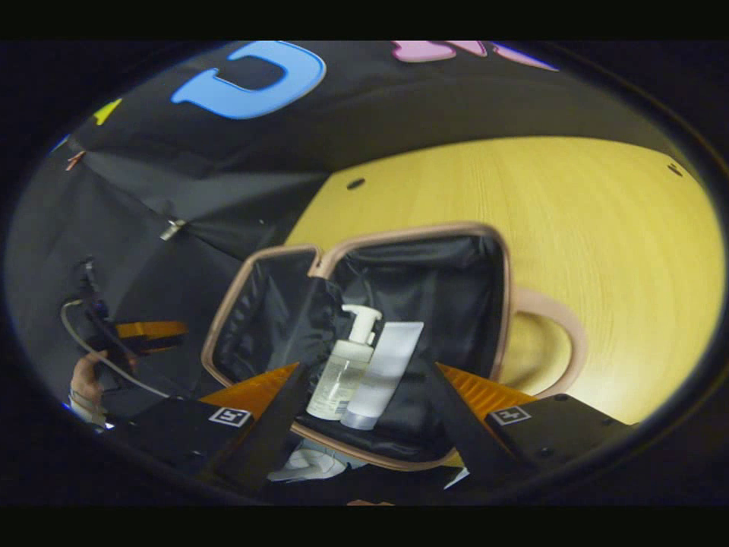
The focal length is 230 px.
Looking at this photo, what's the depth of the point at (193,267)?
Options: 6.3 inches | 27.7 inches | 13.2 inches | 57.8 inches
27.7 inches
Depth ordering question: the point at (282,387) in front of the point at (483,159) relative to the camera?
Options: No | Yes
Yes
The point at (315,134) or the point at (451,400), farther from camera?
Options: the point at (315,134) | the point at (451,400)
the point at (315,134)
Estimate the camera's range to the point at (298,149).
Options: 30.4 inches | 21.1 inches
21.1 inches
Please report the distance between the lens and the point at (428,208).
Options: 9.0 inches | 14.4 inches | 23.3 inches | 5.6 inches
14.4 inches
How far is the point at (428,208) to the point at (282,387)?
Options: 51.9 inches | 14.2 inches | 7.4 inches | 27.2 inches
14.2 inches
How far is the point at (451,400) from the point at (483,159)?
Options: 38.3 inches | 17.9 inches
17.9 inches
